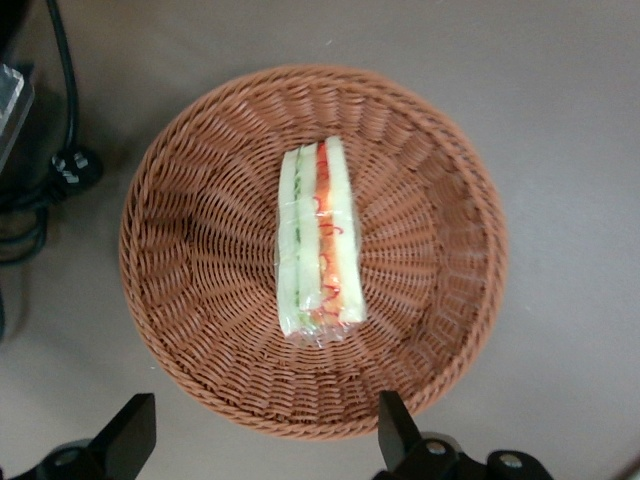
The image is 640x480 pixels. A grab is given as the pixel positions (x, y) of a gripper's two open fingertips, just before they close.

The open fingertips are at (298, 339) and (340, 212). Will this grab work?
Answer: No

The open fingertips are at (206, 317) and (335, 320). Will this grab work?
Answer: No

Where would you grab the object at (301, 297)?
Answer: [[250, 278], [388, 277]]

